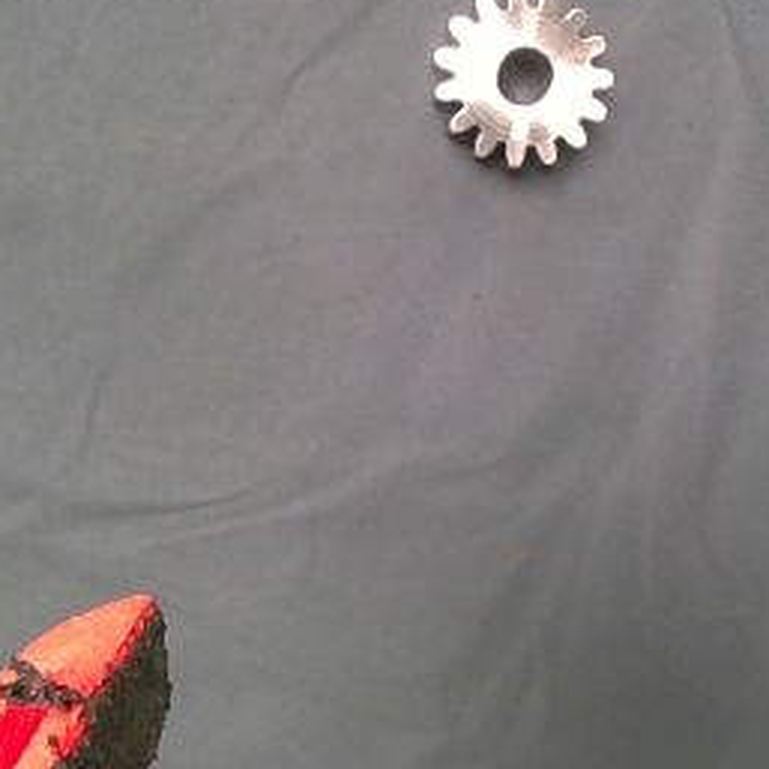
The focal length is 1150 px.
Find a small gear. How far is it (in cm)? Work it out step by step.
Location: (528, 85)
Endpoints: (506, 5), (540, 160)
Apparent size = sqrt((540 - 506)**2 + (160 - 5)**2) = 159 px
Real size ~ 4.5 cm
Depth = focal length * real size / apparent size = 1150 * 4.5 / 159 = 32.5 cm
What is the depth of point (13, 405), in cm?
34.4
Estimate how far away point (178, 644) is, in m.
0.359
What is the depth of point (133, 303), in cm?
34.5
